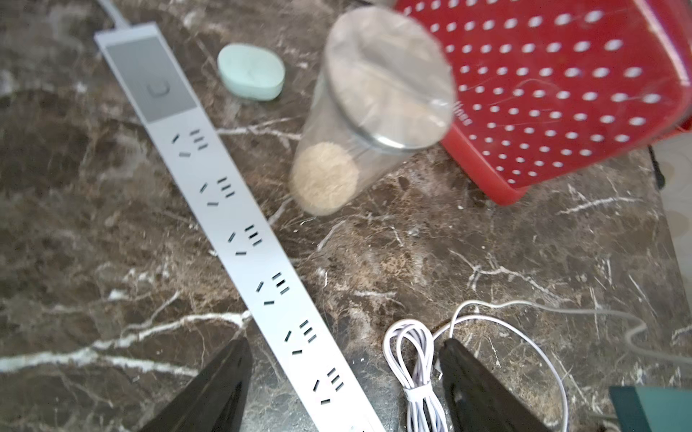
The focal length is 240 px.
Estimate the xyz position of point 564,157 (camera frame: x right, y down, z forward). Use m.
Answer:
(0.216, -0.053, 0.235)

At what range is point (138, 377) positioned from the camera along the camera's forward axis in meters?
0.177

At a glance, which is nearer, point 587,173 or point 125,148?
point 125,148

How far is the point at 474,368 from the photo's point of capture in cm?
7.5

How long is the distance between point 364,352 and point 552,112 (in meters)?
0.271

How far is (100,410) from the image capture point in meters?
0.167

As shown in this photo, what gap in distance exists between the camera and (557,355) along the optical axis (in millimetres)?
321

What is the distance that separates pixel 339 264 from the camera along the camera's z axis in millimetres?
245

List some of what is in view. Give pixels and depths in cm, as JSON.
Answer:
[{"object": "mint case", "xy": [250, 72], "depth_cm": 22.6}]

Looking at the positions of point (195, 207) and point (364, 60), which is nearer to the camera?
point (364, 60)

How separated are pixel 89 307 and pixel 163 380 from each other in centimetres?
7.3

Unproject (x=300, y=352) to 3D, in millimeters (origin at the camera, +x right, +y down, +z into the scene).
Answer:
(-33, 101, 189)

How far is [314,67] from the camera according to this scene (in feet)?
0.921

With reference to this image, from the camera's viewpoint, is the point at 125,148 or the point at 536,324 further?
the point at 536,324

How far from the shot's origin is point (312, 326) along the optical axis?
196 millimetres

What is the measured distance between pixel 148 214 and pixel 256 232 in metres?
0.091

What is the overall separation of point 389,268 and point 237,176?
173 mm

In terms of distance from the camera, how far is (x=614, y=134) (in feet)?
0.665
